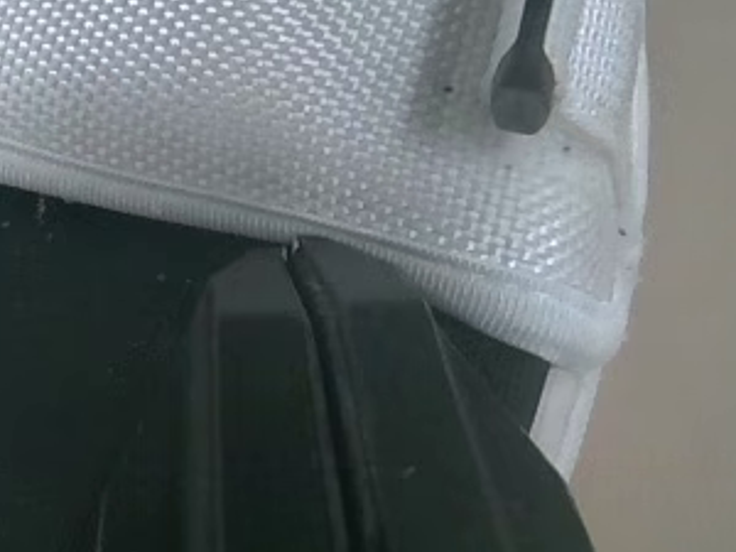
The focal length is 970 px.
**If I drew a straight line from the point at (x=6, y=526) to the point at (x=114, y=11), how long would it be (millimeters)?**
54 millimeters

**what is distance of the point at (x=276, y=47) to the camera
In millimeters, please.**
90 millimeters

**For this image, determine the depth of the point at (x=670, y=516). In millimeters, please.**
104 millimeters

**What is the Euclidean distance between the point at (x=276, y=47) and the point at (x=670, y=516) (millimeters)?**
62 millimeters

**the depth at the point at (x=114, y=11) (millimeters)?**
93 millimeters

